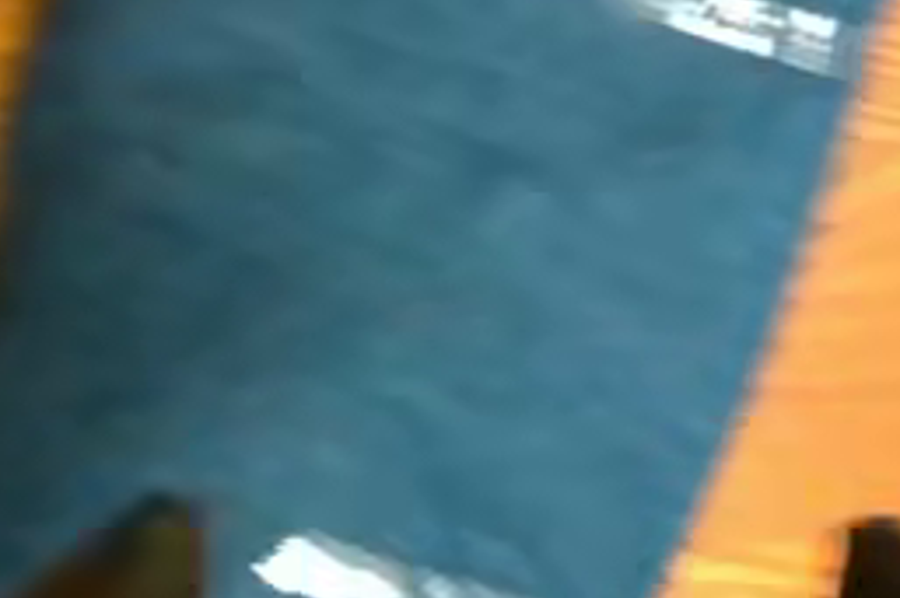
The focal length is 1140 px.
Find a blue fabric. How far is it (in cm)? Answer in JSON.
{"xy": [411, 197], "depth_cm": 26.9}
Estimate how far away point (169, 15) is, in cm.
26.7
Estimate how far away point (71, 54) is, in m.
0.275
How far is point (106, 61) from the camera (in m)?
0.270
